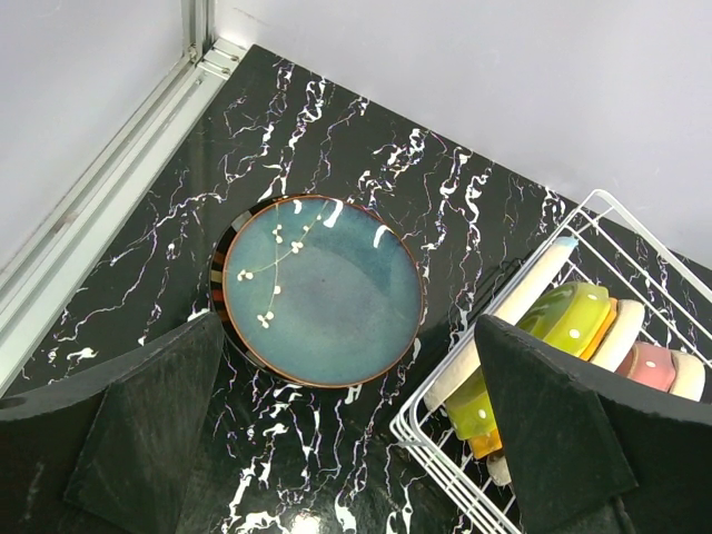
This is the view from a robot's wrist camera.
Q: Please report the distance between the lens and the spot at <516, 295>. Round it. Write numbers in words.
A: thirty-two centimetres
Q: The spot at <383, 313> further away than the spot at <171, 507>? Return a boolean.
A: true
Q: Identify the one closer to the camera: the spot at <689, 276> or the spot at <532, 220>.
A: the spot at <689, 276>
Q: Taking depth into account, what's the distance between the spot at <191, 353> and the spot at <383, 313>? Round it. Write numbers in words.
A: thirty-seven centimetres
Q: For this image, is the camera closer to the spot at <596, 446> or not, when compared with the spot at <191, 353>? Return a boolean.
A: true
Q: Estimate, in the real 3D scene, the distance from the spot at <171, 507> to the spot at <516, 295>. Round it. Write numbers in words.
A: twenty-seven centimetres
